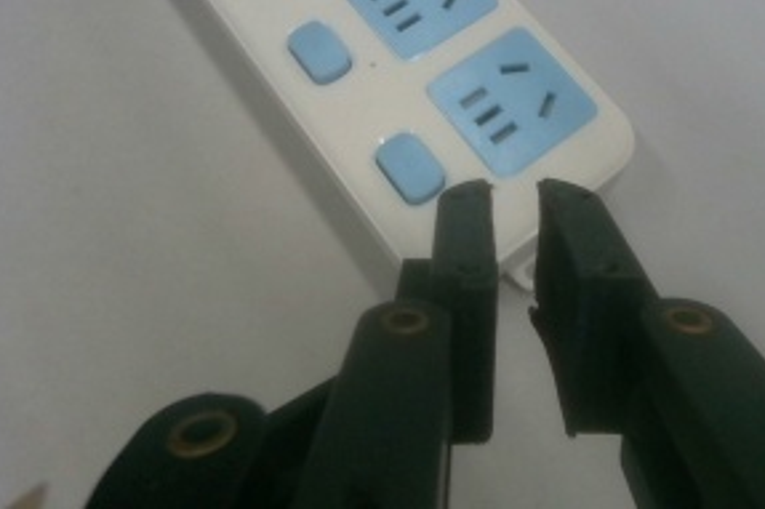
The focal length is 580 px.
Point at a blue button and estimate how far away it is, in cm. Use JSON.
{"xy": [406, 161], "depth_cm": 14.6}
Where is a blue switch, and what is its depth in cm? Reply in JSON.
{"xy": [315, 46], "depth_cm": 15.4}
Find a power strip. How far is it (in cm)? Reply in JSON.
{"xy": [433, 91], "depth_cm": 15.3}
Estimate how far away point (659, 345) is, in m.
0.07
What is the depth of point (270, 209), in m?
0.17
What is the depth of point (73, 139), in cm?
17.6
